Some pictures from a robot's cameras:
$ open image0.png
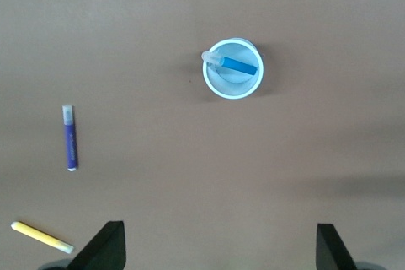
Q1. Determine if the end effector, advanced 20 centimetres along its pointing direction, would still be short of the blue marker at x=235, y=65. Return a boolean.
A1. True

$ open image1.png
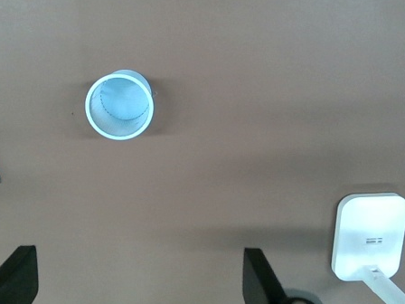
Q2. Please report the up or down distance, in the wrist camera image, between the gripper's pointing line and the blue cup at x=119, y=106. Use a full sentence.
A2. On the wrist cam picture, the blue cup at x=119, y=106 is away from where the fingers aim, vertically, by 5.0 centimetres up.

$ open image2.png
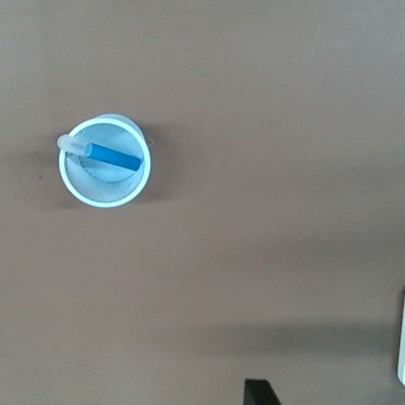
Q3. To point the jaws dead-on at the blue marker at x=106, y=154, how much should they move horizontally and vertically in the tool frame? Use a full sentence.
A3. The end effector points straight at the blue marker at x=106, y=154 after shifting 2.1 centimetres left and 8.6 centimetres up.

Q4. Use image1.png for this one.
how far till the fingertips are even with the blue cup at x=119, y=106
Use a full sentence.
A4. For the fingertips to be even with the blue cup at x=119, y=106, the arm must advance 40.3 centimetres.

